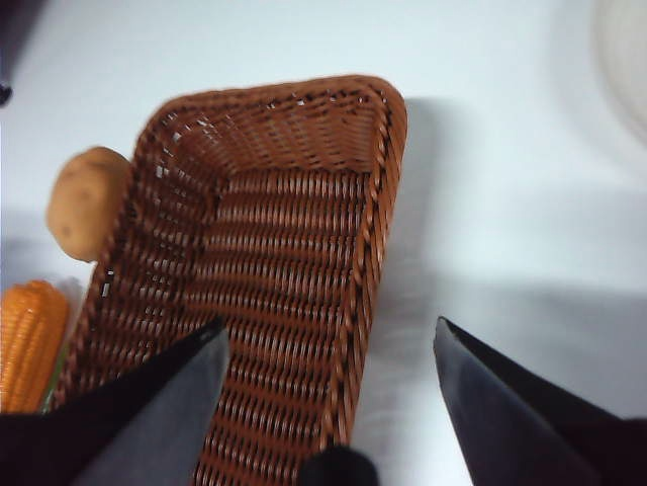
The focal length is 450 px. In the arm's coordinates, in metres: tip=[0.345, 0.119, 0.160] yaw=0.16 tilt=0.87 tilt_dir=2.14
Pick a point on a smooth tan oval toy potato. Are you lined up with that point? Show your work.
Smooth tan oval toy potato: pixel (88, 187)
Going straight down, the gripper lands at: (436, 380)
Error right in the picture ≈ -0.243 m
Error up in the picture ≈ 0.146 m
Picture right, in the arm's axes = (cos(yaw), sin(yaw)) = (cos(0.16), sin(0.16)) = (0.987, 0.159)
Picture up, in the arm's axes = (-sin(yaw), cos(yaw)) = (-0.159, 0.987)
Move = error right * picture right + error up * picture up = -0.243 * (0.987, 0.159) + 0.146 * (-0.159, 0.987) = (-0.263, 0.105) m
New position = tip + move = (0.345, 0.119) + (-0.263, 0.105) = (0.082, 0.224) m
Length of the move = sqrt((-0.263)^2 + 0.105^2) = 0.283 m
Lined up (within 0.02 m)? 0.283 >= 0.02, so no
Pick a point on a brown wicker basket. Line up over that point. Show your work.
Brown wicker basket: pixel (253, 223)
Going straight down, the gripper lands at: (436, 380)
Error right in the picture ≈ -0.116 m
Error up in the picture ≈ 0.109 m
Picture right, in the arm's axes = (cos(yaw), sin(yaw)) = (cos(0.16), sin(0.16)) = (0.987, 0.159)
Picture up, in the arm's axes = (-sin(yaw), cos(yaw)) = (-0.159, 0.987)
Move = error right * picture right + error up * picture up = -0.116 * (0.987, 0.159) + 0.109 * (-0.159, 0.987) = (-0.132, 0.089) m
New position = tip + move = (0.345, 0.119) + (-0.132, 0.089) = (0.213, 0.208) m
Length of the move = sqrt((-0.132)^2 + 0.089^2) = 0.159 m
Lined up before moving (within 0.02 m)? 0.159 >= 0.02, so no
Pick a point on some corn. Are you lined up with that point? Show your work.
Corn: pixel (34, 308)
Going straight down, the gripper lands at: (436, 380)
Error right in the picture ≈ -0.295 m
Error up in the picture ≈ 0.061 m
Picture right, in the arm's axes = (cos(yaw), sin(yaw)) = (cos(0.16), sin(0.16)) = (0.987, 0.159)
Picture up, in the arm's axes = (-sin(yaw), cos(yaw)) = (-0.159, 0.987)
Move = error right * picture right + error up * picture up = -0.295 * (0.987, 0.159) + 0.061 * (-0.159, 0.987) = (-0.301, 0.013) m
New position = tip + move = (0.345, 0.119) + (-0.301, 0.013) = (0.044, 0.132) m
Length of the move = sqrt((-0.301)^2 + 0.013^2) = 0.301 m
Lined up (within 0.02 m)? 0.301 >= 0.02, so no
